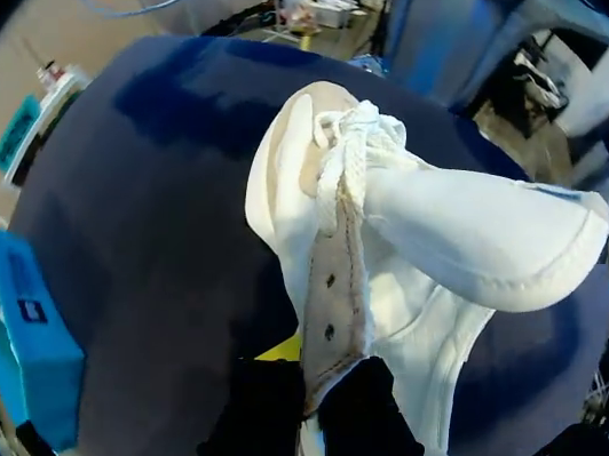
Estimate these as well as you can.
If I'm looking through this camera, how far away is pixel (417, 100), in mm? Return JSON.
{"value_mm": 327}
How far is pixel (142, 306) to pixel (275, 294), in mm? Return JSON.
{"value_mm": 177}
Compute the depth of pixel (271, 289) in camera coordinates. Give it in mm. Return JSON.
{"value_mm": 249}
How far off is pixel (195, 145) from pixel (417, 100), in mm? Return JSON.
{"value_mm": 352}
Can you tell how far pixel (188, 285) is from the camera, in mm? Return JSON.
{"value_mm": 252}
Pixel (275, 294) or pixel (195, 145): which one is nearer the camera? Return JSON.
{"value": "pixel (275, 294)"}
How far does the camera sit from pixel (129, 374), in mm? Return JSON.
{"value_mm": 217}
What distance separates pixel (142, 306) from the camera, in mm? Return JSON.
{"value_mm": 245}
